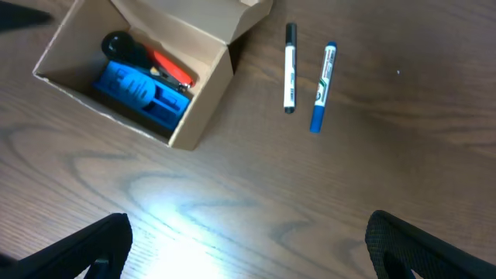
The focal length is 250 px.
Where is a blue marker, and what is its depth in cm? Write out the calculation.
Location: (331, 49)
Opposite edges: (314, 132), (332, 42)
Size in pixels = √((332 − 314)² + (132 − 42)²) = 92 px
Physical size ≈ 14.0 cm
Distance = focal length × physical size / size in pixels = 250 × 14.0 / 92 = 38.0 cm
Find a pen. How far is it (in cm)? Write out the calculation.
Location: (290, 73)
Opposite edges: (289, 113), (291, 23)
Size in pixels = √((291 − 289)² + (113 − 23)²) = 90 px
Physical size ≈ 14.2 cm
Distance = focal length × physical size / size in pixels = 250 × 14.2 / 90 = 39.4 cm
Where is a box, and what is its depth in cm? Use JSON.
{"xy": [188, 28], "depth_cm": 29.8}
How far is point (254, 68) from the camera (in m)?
0.39
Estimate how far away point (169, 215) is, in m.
0.37
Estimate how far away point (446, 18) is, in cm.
38.6
